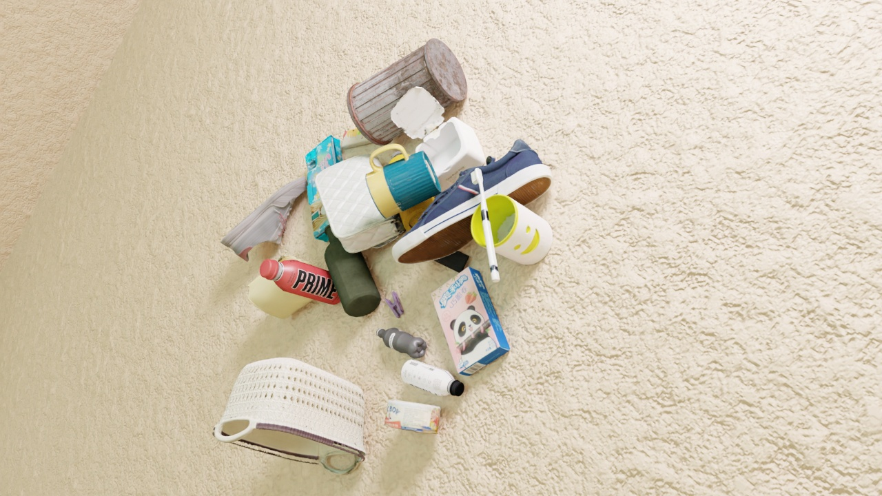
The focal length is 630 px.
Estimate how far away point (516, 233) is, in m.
0.915
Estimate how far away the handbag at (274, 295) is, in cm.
128.3
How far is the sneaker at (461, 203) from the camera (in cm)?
103.6
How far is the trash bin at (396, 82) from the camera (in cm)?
119.7
